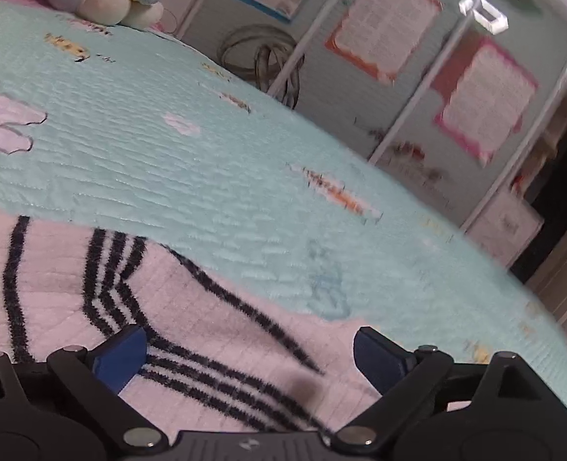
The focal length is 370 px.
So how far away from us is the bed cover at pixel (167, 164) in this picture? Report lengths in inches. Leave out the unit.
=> 11.9
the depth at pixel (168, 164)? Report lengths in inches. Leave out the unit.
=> 12.0
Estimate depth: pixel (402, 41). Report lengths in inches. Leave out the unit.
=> 70.1
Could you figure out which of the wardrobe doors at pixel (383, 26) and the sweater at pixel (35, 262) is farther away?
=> wardrobe doors
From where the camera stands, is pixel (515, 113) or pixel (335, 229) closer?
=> pixel (335, 229)
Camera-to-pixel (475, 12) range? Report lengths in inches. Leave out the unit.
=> 63.7
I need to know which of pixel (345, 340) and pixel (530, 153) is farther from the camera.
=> pixel (530, 153)
